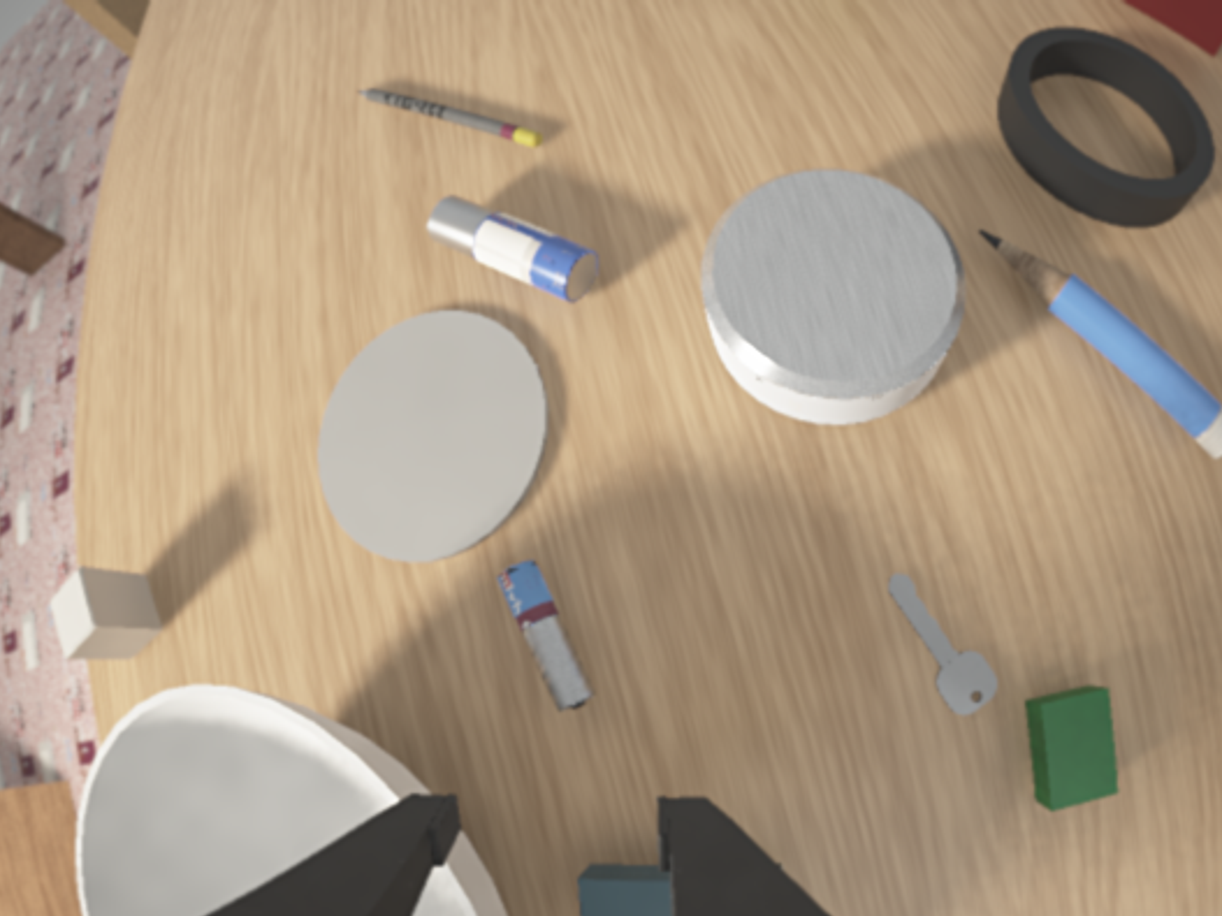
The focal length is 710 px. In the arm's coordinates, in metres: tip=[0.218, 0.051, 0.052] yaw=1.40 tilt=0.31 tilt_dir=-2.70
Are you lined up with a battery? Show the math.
Battery: pixel (546, 636)
Spot straight below the gripper: (659, 733)
Gap right in the picture ~ -0.034 m
Gap up in the picture ~ 0.033 m
Picture right, in the arm's axes = (cos(yaw), sin(yaw)) = (cos(1.40), sin(1.40)) = (0.170, 0.985)
Picture up, in the arm's axes = (-sin(yaw), cos(yaw)) = (-0.985, 0.170)
Move = gap right * picture right + gap up * picture up = -0.034 * (0.170, 0.985) + 0.033 * (-0.985, 0.170) = (-0.038, -0.028) m
Goal = tip + move = (0.218, 0.051) + (-0.038, -0.028) = (0.180, 0.023) m
Length of the move = sqrt((-0.038)**2 + (-0.028)**2) = 0.047 m
Lined up (within 0.02 m)? 0.047 >= 0.02, so no
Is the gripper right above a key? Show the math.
Key: pixel (954, 666)
Spot straight below the gripper: (659, 733)
Gap right in the picture ~ 0.098 m
Gap up in the picture ~ 0.020 m
Picture right, in the arm's axes = (cos(yaw), sin(yaw)) = (cos(1.40), sin(1.40)) = (0.170, 0.985)
Picture up, in the arm's axes = (-sin(yaw), cos(yaw)) = (-0.985, 0.170)
Move = gap right * picture right + gap up * picture up = 0.098 * (0.170, 0.985) + 0.020 * (-0.985, 0.170) = (-0.003, 0.100) m
Goal = tip + move = (0.218, 0.051) + (-0.003, 0.100) = (0.215, 0.151) m
Length of the move = sqrt((-0.003)**2 + 0.100**2) = 0.100 m
Lined up (within 0.02 m)? 0.100 >= 0.02, so no
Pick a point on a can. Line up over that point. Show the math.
Can: pixel (831, 295)
Spot straight below the gripper: (659, 733)
Gap right in the picture ~ 0.062 m
Gap up in the picture ~ 0.133 m
Picture right, in the arm's axes = (cos(yaw), sin(yaw)) = (cos(1.40), sin(1.40)) = (0.170, 0.985)
Picture up, in the arm's axes = (-sin(yaw), cos(yaw)) = (-0.985, 0.170)
Move = gap right * picture right + gap up * picture up = 0.062 * (0.170, 0.985) + 0.133 * (-0.985, 0.170) = (-0.120, 0.084) m
Goal = tip + move = (0.218, 0.051) + (-0.120, 0.084) = (0.098, 0.135) m
Length of the move = sqrt((-0.120)**2 + 0.084**2) = 0.146 m
Lined up already (within 0.02 m)? 0.146 >= 0.02, so no
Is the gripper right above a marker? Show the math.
Marker: pixel (1128, 349)
Spot straight below the gripper: (659, 733)
Gap right in the picture ~ 0.170 m
Gap up in the picture ~ 0.124 m
Picture right, in the arm's axes = (cos(yaw), sin(yaw)) = (cos(1.40), sin(1.40)) = (0.170, 0.985)
Picture up, in the arm's axes = (-sin(yaw), cos(yaw)) = (-0.985, 0.170)
Move = gap right * picture right + gap up * picture up = 0.170 * (0.170, 0.985) + 0.124 * (-0.985, 0.170) = (-0.093, 0.189) m
Goal = tip + move = (0.218, 0.051) + (-0.093, 0.189) = (0.125, 0.240) m
Length of the move = sqrt((-0.093)**2 + 0.189**2) = 0.211 m
Lined up (within 0.02 m)? 0.211 >= 0.02, so no
